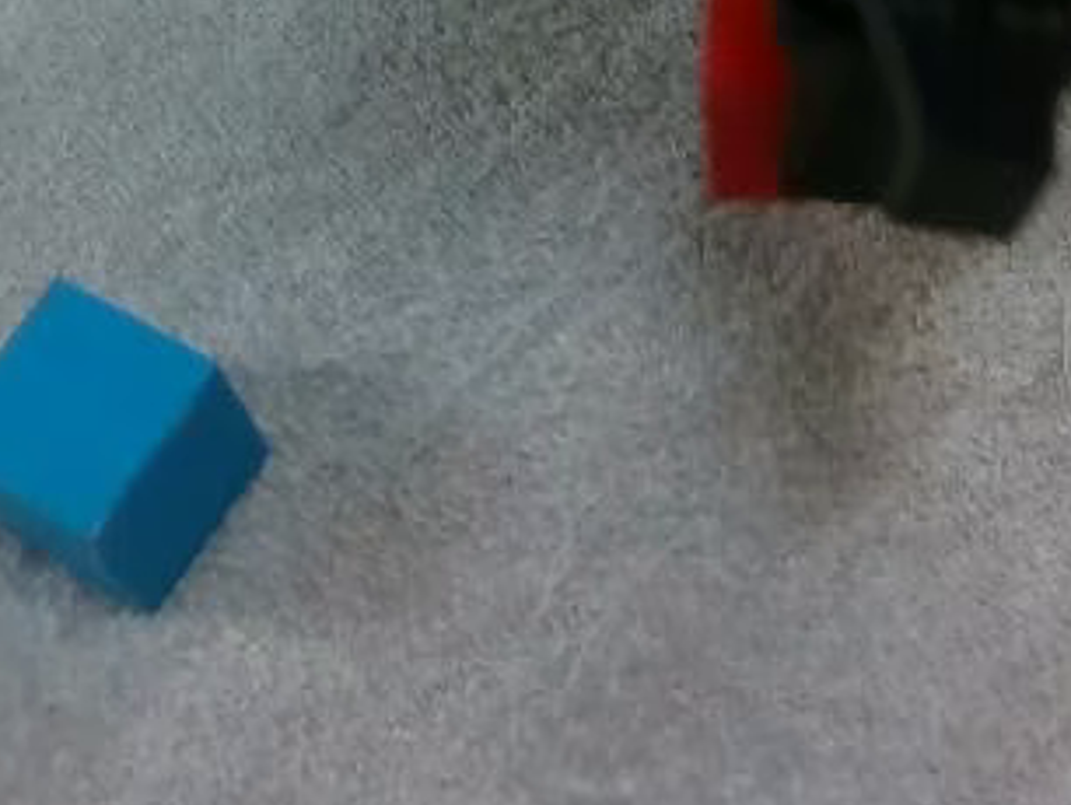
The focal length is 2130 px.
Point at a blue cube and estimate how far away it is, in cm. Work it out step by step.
Pixel: (103, 435)
Endpoints: (31, 540), (178, 344)
Size in the image = sqrt((178 - 31)^2 + (540 - 344)^2) = 245 px
True size: about 3.4 cm
Depth = focal length * true size / size in the image = 2130 * 3.4 / 245 = 29.6 cm
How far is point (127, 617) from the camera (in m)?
0.30
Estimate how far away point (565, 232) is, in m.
0.33
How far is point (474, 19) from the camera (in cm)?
35.4
